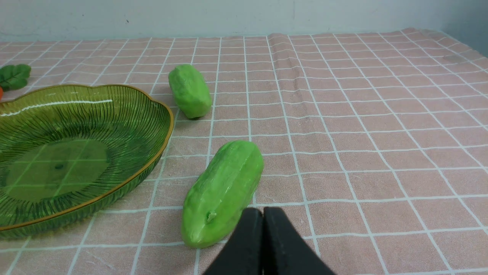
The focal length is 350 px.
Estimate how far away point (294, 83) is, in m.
0.547
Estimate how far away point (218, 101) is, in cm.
49.8
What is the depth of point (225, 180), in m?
0.291
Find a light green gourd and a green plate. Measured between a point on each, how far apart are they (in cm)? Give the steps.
Light green gourd: pixel (190, 91), depth ≈ 43.3 cm
Green plate: pixel (145, 115), depth ≈ 43.0 cm
Difference across the image ≈ 6.3 cm
Depth difference = 43.3 - 43.0 = 0.3 cm
Distance = sqrt(difference across the image^2 + depth difference^2) = sqrt(6.3^2 + 0.3^2) = 6.3 cm
